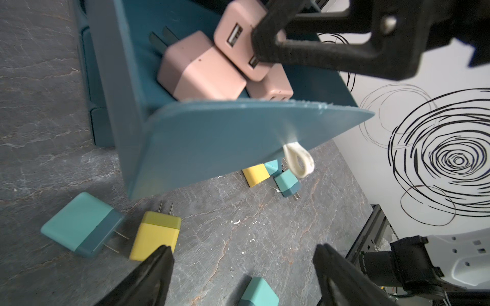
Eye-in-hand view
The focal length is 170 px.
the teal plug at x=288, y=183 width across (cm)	4.3
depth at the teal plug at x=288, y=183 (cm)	35.0
